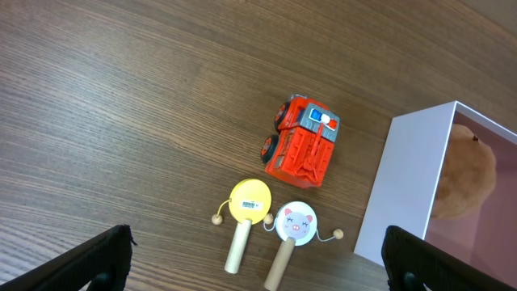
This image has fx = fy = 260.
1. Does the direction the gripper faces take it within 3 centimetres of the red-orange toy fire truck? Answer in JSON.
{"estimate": false}
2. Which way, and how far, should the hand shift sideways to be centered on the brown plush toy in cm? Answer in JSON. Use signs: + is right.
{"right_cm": 21.8}
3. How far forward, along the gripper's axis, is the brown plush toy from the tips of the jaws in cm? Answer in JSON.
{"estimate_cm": 15.8}
